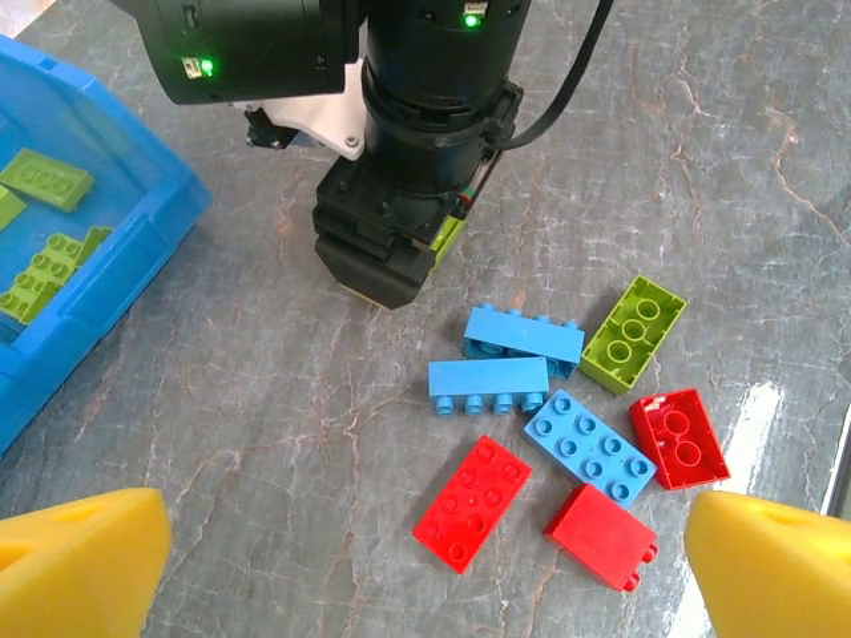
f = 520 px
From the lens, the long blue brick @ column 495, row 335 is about 29 cm away.
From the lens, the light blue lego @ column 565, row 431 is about 28 cm away.
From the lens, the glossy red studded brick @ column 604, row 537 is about 25 cm away.
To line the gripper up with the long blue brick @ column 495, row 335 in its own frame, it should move 4 cm right and 6 cm down.
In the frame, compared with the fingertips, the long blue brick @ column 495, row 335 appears higher.
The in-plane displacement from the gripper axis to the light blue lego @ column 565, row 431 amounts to 7 cm right and 10 cm down.
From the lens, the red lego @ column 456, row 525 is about 26 cm away.
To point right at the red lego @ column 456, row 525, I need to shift 2 cm right and 14 cm down.
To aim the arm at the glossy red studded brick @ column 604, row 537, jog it 8 cm right and 13 cm down.
